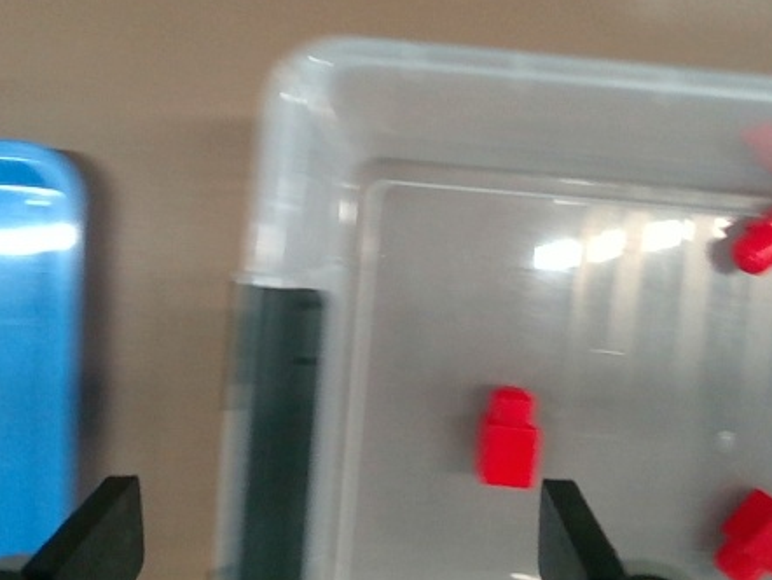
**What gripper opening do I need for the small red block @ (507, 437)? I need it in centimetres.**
Just about 3.4 centimetres.

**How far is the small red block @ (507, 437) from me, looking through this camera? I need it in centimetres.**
The camera is 40.0 centimetres from the small red block @ (507, 437).

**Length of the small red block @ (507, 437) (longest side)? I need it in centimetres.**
Best guess, 5.9 centimetres.

